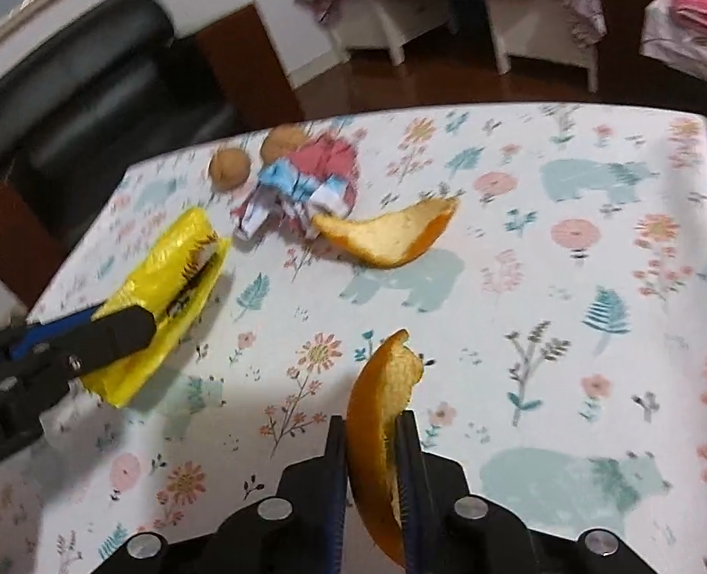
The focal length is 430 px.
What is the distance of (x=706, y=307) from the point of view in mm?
132

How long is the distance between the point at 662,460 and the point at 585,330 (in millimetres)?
62

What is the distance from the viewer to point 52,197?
1.062 meters

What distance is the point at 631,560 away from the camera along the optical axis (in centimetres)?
5.3

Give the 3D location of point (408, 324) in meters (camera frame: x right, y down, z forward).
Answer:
(0.024, 0.016, 0.185)

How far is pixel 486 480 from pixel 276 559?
0.090 m

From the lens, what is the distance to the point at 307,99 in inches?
68.95

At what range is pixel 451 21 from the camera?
1747mm

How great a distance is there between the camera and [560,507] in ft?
0.377

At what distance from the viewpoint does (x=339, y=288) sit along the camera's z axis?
0.699ft

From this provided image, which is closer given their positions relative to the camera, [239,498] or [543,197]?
[239,498]

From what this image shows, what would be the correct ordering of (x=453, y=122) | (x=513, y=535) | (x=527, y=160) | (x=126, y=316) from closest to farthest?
(x=513, y=535) < (x=126, y=316) < (x=527, y=160) < (x=453, y=122)

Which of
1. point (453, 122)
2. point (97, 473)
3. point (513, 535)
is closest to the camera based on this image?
point (513, 535)

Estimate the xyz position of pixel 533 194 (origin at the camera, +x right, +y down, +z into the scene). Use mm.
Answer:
(95, -51, 211)

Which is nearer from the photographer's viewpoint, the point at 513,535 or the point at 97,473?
the point at 513,535

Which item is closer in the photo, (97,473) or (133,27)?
(97,473)

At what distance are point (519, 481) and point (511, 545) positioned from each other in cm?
7.2

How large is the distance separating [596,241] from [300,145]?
190 millimetres

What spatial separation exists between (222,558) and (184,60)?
3.952 feet

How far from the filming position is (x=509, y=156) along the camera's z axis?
235mm

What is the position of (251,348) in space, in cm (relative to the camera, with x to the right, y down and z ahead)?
(-5.1, 3.0, 20.7)

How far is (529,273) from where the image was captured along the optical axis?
0.595 feet

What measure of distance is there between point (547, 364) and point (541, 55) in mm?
1442
